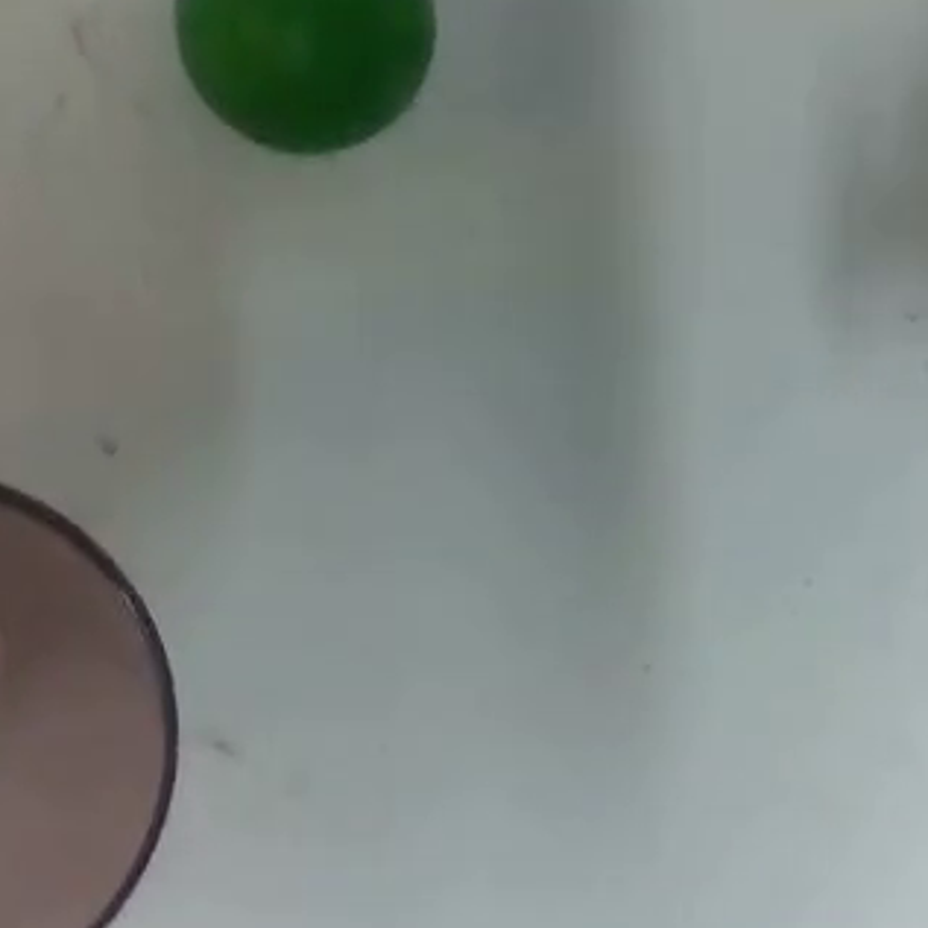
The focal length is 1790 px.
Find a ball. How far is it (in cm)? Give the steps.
Pixel: (305, 19)
Edge pixels: (177, 19), (434, 19)
Apparent size = 434 − 177 = 257 px
Real size ≈ 4.4 cm
Depth = focal length × real size / apparent size = 1790 × 4.4 / 257 = 30.6 cm
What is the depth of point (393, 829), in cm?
35.9
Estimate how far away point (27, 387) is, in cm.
31.6
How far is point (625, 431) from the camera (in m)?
0.382
